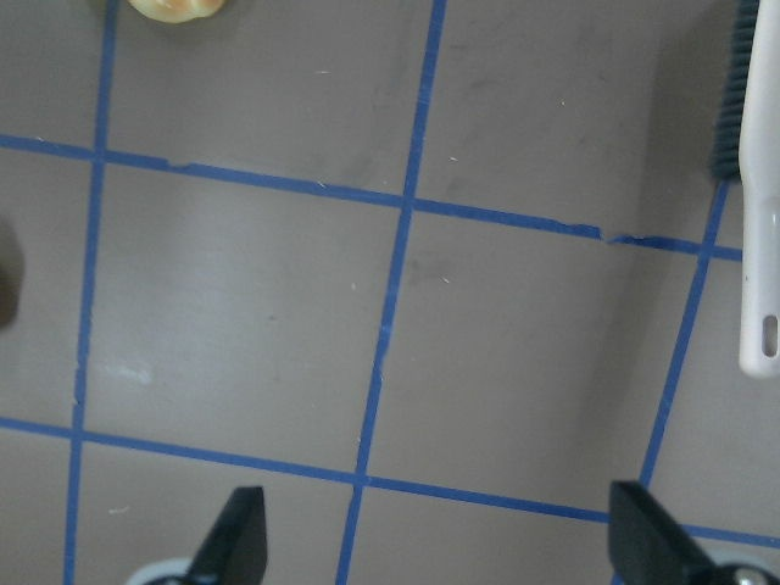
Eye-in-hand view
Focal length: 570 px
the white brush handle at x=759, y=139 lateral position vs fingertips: right 9.0 in
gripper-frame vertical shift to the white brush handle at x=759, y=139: up 5.4 in
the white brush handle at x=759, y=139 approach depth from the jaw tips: 9.1 in
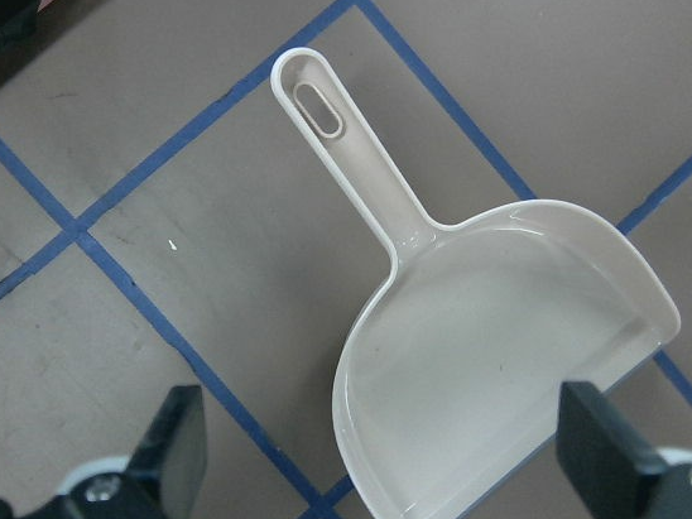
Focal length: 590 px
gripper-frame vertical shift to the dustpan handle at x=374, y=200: up 1.1 in
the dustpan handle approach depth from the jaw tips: 7.2 in
